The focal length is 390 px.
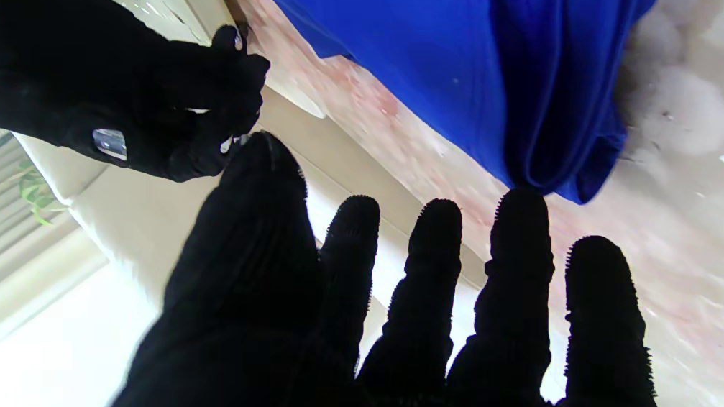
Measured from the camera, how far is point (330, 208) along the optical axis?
55.5cm

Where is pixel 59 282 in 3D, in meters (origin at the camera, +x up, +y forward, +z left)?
(-0.108, 0.539, 0.413)

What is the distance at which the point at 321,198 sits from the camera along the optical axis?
562 mm

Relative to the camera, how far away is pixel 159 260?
0.557 m

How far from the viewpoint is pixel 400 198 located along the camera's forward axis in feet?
1.841

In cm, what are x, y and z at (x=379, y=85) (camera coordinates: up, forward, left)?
(11.5, 37.9, -1.8)

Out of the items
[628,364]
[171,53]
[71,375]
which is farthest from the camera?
[71,375]

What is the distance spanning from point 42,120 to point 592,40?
24.1 centimetres

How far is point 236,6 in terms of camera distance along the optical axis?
1.834 feet

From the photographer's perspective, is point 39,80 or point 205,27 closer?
point 39,80

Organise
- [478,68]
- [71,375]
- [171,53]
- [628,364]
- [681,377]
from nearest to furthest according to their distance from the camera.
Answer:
[628,364]
[478,68]
[171,53]
[681,377]
[71,375]

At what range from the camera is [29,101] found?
0.182 m

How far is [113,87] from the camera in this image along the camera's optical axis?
0.202 metres

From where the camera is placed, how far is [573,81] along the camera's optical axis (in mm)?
146

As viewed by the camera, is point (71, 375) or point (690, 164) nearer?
point (690, 164)

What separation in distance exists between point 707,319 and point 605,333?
19.6 cm

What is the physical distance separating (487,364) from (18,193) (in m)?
0.735

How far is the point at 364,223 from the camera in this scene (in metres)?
0.136

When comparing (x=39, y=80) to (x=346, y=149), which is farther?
(x=346, y=149)

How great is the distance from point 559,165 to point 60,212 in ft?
2.188

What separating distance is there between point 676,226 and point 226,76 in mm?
258

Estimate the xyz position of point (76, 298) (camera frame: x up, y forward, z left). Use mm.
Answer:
(-127, 535, 386)

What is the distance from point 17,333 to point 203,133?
0.509m
